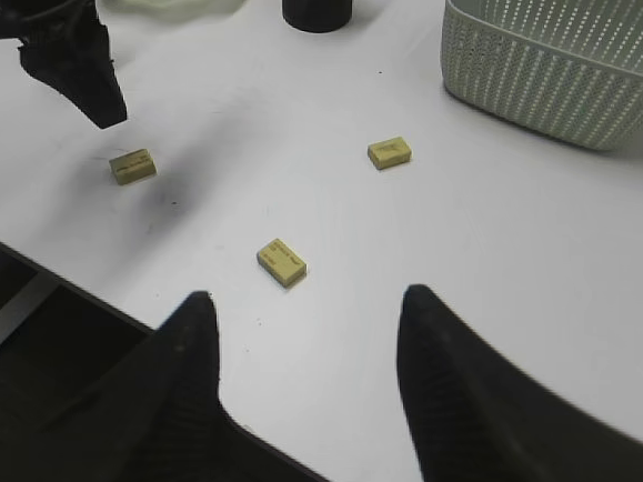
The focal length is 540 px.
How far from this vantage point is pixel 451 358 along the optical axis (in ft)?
0.293

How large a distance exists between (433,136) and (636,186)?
0.169m

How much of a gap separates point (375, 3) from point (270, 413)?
1.563 ft

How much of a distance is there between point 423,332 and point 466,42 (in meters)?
0.412

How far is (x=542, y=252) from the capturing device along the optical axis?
40.9 cm

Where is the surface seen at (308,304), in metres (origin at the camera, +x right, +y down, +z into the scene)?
(-0.009, 0.044, 0.378)

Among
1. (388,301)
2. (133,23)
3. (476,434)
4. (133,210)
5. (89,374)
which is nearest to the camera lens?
(476,434)

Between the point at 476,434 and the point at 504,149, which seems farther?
the point at 504,149

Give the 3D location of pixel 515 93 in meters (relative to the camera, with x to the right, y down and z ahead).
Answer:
(0.165, -0.125, 0.463)

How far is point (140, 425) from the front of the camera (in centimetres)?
7.2

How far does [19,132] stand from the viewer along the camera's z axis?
47.4 cm

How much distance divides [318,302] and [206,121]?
0.697ft

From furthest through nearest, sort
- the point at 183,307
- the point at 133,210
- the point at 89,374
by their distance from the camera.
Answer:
the point at 89,374, the point at 133,210, the point at 183,307

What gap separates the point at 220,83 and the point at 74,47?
217mm

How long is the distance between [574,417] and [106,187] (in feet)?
1.393

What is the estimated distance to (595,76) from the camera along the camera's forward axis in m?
0.411

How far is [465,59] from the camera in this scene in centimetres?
46.9

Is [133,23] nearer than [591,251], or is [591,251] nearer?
[591,251]

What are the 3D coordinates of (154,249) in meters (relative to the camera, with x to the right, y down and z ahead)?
(-0.123, 0.006, 0.404)

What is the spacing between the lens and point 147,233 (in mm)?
412

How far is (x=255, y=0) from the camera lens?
2.010 ft

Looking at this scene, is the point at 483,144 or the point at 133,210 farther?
the point at 483,144

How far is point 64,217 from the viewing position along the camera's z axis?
0.420 m
